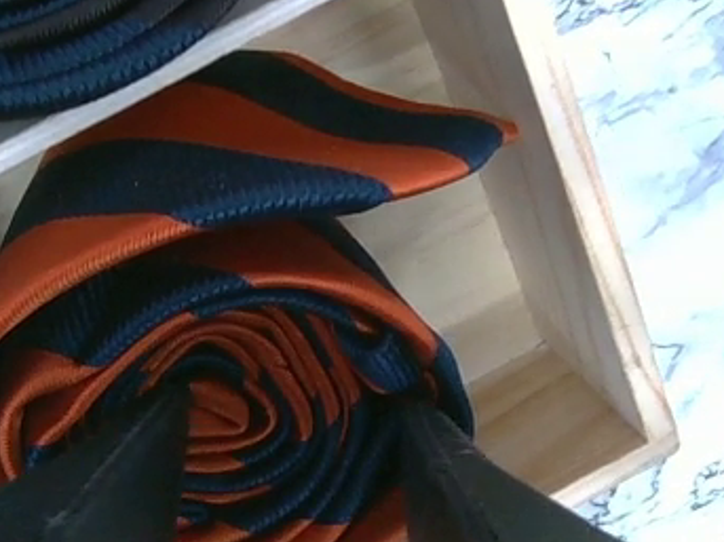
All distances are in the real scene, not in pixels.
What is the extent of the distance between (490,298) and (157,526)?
0.105 meters

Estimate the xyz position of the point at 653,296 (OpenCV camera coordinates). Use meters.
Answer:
(0.075, 0.007, 0.216)

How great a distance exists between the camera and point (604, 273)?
0.149 meters

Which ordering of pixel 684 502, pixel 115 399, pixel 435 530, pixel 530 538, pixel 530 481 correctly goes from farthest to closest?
pixel 684 502
pixel 530 481
pixel 115 399
pixel 435 530
pixel 530 538

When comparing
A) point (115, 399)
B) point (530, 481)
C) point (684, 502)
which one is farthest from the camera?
point (684, 502)

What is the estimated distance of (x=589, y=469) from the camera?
0.168 metres

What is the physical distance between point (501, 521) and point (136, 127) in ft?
0.270

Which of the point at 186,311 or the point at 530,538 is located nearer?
the point at 530,538

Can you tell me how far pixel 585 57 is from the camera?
0.612ft

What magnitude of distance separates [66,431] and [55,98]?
0.050 m

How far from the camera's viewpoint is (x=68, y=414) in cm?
11.9

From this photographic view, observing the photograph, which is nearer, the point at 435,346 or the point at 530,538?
the point at 530,538

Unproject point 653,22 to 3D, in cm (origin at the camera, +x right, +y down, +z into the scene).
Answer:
(6.4, -5.5, 18.8)

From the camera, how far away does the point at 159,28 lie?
0.345ft

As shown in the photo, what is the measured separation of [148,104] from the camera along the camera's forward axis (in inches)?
5.37

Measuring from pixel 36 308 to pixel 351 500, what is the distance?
65 millimetres

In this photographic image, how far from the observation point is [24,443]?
4.75 inches

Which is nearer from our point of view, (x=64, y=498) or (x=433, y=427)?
(x=64, y=498)

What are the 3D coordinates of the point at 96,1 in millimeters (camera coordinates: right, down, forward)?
(-35, -36, 109)

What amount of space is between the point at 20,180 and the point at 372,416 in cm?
8.3

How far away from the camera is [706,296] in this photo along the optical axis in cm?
22.1

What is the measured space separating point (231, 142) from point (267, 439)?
5.3 centimetres

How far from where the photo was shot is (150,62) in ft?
0.342
